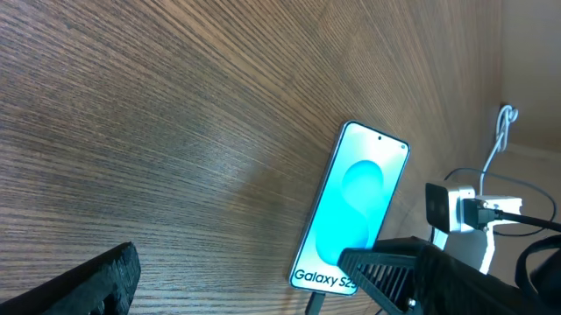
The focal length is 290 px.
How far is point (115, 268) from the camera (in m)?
0.081
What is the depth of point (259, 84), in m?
0.162
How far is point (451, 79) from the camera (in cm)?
39.6
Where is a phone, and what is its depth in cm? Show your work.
Location: (371, 153)
Edge pixels: (318, 290), (378, 131)
Size in the image = sqrt((378 - 318)**2 + (290 - 131)**2) = 170 px
True size ~ 15.1 cm
Distance from the camera = focal length * true size / size in the image = 290 * 15.1 / 170 = 25.8 cm
